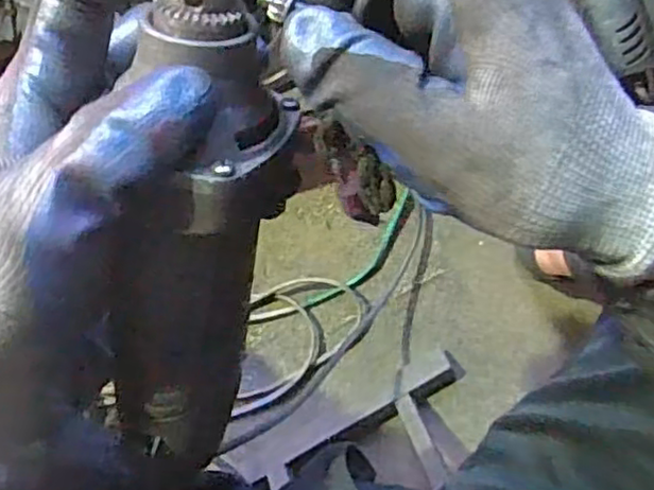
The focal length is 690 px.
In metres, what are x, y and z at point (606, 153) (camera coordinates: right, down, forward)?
(0.084, -0.028, 0.200)

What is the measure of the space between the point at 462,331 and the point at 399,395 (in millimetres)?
102

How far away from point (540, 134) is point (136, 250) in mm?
148

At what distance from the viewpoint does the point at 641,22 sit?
0.577 metres

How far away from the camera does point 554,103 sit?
18.9 cm

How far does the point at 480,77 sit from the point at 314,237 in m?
0.592

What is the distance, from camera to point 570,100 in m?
0.191

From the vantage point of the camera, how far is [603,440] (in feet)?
1.324

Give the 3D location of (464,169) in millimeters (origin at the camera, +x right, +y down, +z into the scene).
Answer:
(40, -23, 197)

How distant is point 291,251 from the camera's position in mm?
777

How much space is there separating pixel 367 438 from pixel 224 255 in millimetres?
584

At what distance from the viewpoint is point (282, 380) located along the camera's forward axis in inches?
31.50

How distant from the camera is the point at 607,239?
21.0 centimetres

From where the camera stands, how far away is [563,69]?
0.190 metres

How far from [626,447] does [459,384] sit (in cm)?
42.4

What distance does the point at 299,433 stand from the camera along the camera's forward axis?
2.621 feet

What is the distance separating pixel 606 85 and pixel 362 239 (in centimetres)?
57.6

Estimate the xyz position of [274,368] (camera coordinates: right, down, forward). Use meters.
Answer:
(-0.055, 0.130, 0.798)
